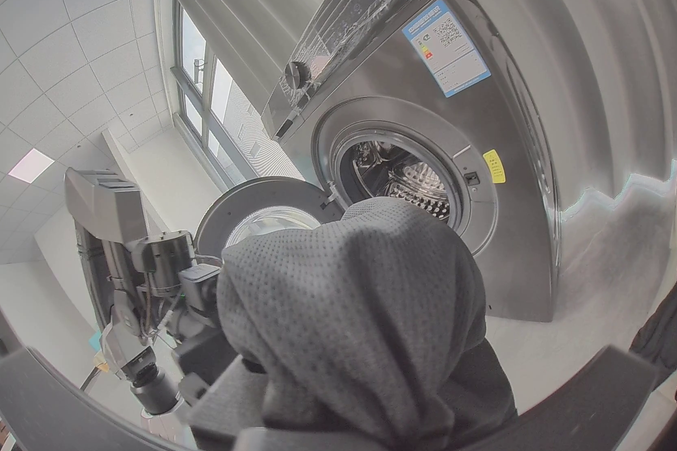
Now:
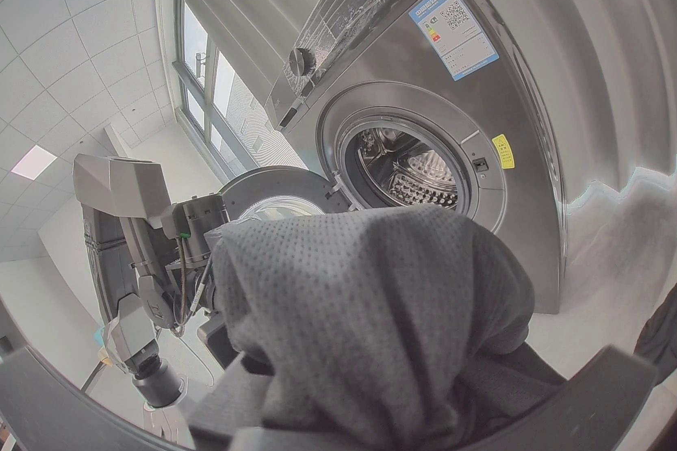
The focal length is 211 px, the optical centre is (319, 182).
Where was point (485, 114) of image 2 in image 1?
[476, 130]
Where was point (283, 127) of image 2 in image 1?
[280, 137]
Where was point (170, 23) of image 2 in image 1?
[169, 29]
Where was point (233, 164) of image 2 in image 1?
[230, 170]
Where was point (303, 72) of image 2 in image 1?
[298, 85]
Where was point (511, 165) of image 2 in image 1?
[502, 179]
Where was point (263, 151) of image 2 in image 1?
[260, 157]
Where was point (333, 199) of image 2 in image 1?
[328, 209]
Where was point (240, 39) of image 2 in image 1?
[238, 47]
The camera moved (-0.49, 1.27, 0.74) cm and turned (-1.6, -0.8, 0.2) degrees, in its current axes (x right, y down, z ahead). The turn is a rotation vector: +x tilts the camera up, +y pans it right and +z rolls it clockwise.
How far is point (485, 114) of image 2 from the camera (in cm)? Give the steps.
In image 1: (476, 130)
Lens distortion: too large to triangulate
Depth ≈ 23.1 cm
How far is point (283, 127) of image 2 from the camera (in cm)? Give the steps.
In image 1: (280, 137)
Lens distortion: small
With the camera's turn undone = (280, 137) rotated by (1.6, 0.8, -0.2) degrees = (283, 131)
Shift in y = 131 - 127 = 4 px, too small to triangulate
Depth ≈ 62.7 cm
